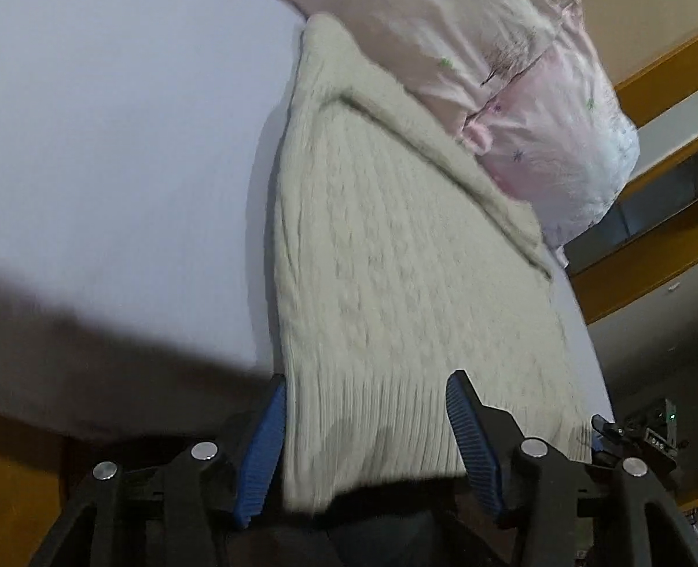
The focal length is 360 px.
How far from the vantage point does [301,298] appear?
11.6 centimetres

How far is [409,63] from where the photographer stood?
15.35 inches

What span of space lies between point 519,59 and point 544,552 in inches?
23.08

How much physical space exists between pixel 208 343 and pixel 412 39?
0.428m

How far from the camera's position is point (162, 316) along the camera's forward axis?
0.087m

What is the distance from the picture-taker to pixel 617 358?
1.845 metres

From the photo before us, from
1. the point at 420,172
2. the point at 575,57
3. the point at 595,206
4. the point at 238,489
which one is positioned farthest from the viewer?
the point at 595,206

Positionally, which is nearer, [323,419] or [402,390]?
[323,419]

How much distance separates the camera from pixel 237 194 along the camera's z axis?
0.425ft

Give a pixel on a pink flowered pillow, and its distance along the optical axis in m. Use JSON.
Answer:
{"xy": [488, 59], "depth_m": 0.406}

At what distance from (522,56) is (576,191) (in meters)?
0.285

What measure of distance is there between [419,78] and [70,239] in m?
0.455

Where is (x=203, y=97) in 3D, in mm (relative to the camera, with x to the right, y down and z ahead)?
(-69, -88, 142)

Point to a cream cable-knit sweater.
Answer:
(384, 262)

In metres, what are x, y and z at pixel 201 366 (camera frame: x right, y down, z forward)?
(-0.042, 0.023, 0.093)

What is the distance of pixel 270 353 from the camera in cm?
10.7

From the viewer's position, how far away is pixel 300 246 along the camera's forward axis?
129 mm

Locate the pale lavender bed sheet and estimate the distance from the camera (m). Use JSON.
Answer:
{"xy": [83, 146], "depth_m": 0.087}

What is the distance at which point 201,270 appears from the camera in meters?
0.103

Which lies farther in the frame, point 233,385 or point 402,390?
point 402,390
